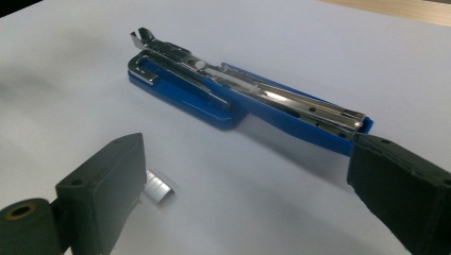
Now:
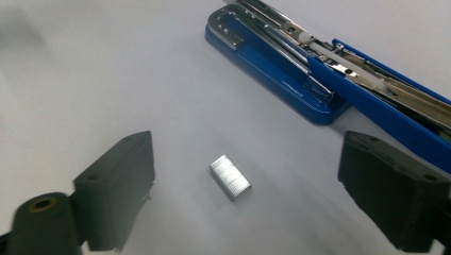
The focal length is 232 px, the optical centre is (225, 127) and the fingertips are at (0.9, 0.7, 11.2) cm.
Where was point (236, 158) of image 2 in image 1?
[158, 169]
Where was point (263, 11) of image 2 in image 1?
[168, 51]
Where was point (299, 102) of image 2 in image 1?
[208, 116]
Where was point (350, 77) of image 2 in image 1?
[234, 88]
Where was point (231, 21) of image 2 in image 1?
[146, 63]
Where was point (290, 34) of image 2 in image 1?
[190, 64]
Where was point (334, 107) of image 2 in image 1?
[233, 114]
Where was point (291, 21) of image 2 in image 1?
[190, 55]
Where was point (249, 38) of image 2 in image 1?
[162, 74]
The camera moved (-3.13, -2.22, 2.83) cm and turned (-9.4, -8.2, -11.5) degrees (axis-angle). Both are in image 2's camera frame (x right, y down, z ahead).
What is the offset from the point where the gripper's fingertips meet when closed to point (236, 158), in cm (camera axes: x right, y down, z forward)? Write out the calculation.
Same point in image 1: (158, 169)
Lens distortion: small
Corrected for the turn = (158, 169) rotated by (9.4, 8.2, 11.5) degrees = (190, 120)
Parallax in x = 190 − 236 = -46 px
Pixels from centre = 190 − 225 = -35 px
Depth = (focal length × move right − pixels from centre × move ahead) / parallax = (232 × (-3.13) − (-35) × 2.83) / (-46) = (-726.16 − (-99.05)) / (-46) = -627.11 / (-46) = 13.6 cm
Right of the camera = (x − centre x) × depth / focal length = (236 − 225) × 13.6 / 232 = 0.6 cm
Down from the camera = (y − centre y) × depth / focal length = (158 − 127) × 13.6 / 232 = 1.8 cm
Offset = (right, down, depth) − fingertips = (0.6, 1.8, 13.6) − (0.9, 0.7, 11.2) = (-0.3, 1.1, 2.4) cm
Would the fingertips close on that exact spot? no
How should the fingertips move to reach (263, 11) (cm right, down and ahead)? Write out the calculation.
Same point in image 1: (168, 51)
Lens distortion: small
Corrected for the turn = (168, 51) rotated by (9.4, 8.2, 11.5) degrees = (220, 1)
Parallax in x = 220 − 263 = -43 px
Pixels from centre = 220 − 225 = -5 px
Depth = (focal length × move right − pixels from centre × move ahead) / parallax = (232 × (-3.13) − (-5) × 2.83) / (-43) = (-726.16 − (-14.15)) / (-43) = -712.01 / (-43) = 16.6 cm
Right of the camera = (x − centre x) × depth / focal length = (263 − 225) × 16.6 / 232 = 2.7 cm
Down from the camera = (y − centre y) × depth / focal length = (11 − 127) × 16.6 / 232 = -8.3 cm
Offset = (right, down, depth) − fingertips = (2.7, -8.3, 16.6) − (0.9, 0.7, 11.2) = (1.8, -9.0, 5.4) cm
Would the fingertips close on that exact spot? no
